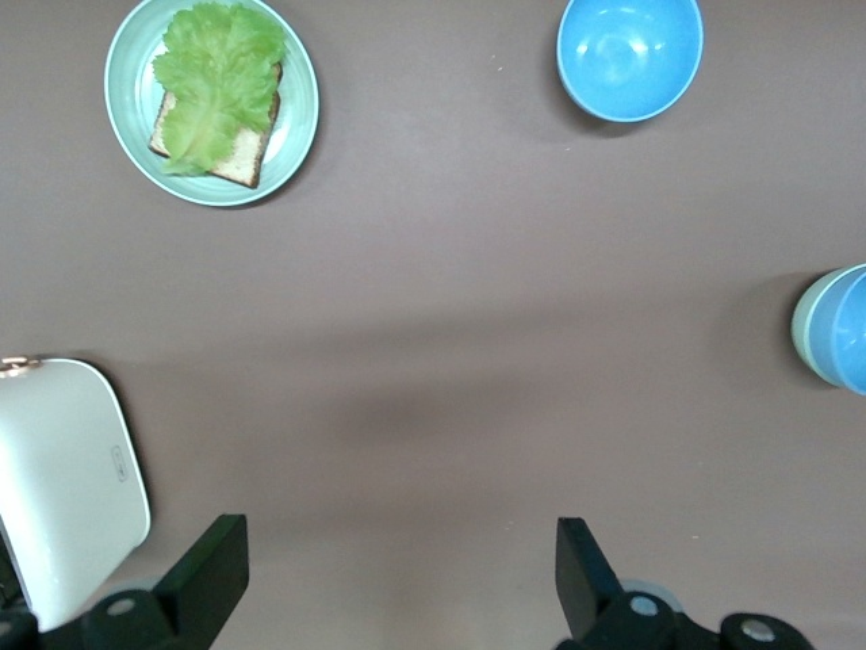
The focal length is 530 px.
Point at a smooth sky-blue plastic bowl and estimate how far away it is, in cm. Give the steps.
Location: (627, 53)
Opposite edges: (558, 60), (700, 60)
Span in pixels = 700 - 558 = 142 px
Actual span: about 13.3 cm
Depth = focal length * actual span / span in pixels = 530 * 13.3 / 142 = 49.6 cm
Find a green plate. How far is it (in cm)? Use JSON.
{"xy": [133, 94], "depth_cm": 51.4}
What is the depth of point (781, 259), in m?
0.574
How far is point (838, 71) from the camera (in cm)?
53.6
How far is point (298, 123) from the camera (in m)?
0.523
